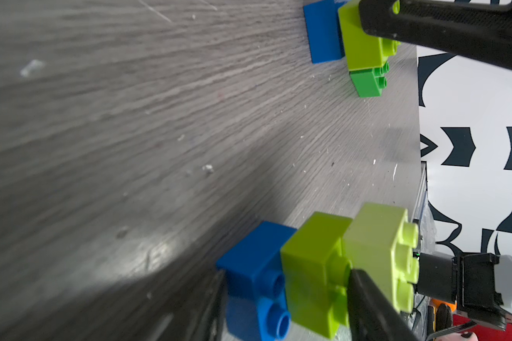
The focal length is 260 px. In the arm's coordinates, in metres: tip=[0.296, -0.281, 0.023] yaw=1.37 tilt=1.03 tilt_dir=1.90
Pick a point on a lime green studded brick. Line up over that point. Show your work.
Lime green studded brick: pixel (318, 268)
Where the gripper would land: (279, 286)
Error right in the picture ≈ -0.006 m, after correcting for the viewing angle (in raw pixels, the point is right of the landing spot)
Error up in the picture ≈ 0.014 m
Picture right, in the arm's axes = (cos(yaw), sin(yaw)) = (cos(1.37), sin(1.37)) = (0.199, 0.980)
Picture up, in the arm's axes = (-sin(yaw), cos(yaw)) = (-0.980, 0.199)
Move = error right × picture right + error up × picture up = -0.006 × (0.199, 0.980) + 0.014 × (-0.980, 0.199) = (-0.015, -0.003) m
Target = tip + move = (0.296, -0.281) + (-0.015, -0.003) = (0.281, -0.284) m
Distance to move = √((-0.015)² + (-0.003)²) = 0.015 m
Lined up before moving (within 0.02 m)? 0.015 < 0.02, so yes
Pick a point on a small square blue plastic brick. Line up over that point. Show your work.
Small square blue plastic brick: pixel (259, 318)
Where the gripper would land: (279, 286)
Error right in the picture ≈ -0.019 m
Error up in the picture ≈ 0.001 m
Picture right, in the arm's axes = (cos(yaw), sin(yaw)) = (cos(1.37), sin(1.37)) = (0.199, 0.980)
Picture up, in the arm's axes = (-sin(yaw), cos(yaw)) = (-0.980, 0.199)
Move = error right × picture right + error up × picture up = -0.019 × (0.199, 0.980) + 0.001 × (-0.980, 0.199) = (-0.005, -0.018) m
Target = tip + move = (0.296, -0.281) + (-0.005, -0.018) = (0.291, -0.299) m
Distance to move = √((-0.005)² + (-0.018)²) = 0.019 m
Lined up before moving (within 0.02 m)? 0.019 < 0.02, so yes
